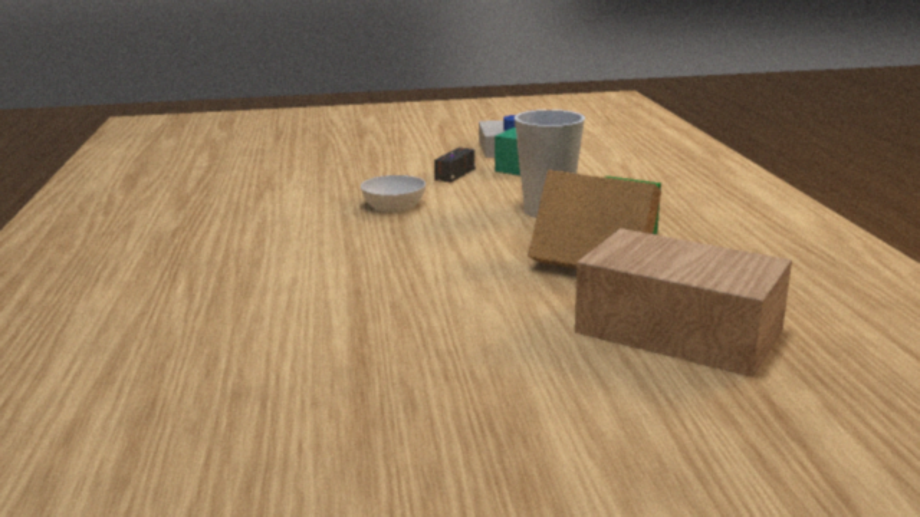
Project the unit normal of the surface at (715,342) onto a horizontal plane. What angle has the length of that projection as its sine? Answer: 90°.
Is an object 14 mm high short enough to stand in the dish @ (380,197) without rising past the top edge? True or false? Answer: True.
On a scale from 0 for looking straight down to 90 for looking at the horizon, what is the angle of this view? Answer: 68°.
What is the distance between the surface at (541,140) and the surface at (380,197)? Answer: 199 mm.
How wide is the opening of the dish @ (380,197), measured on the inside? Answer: 75 mm.
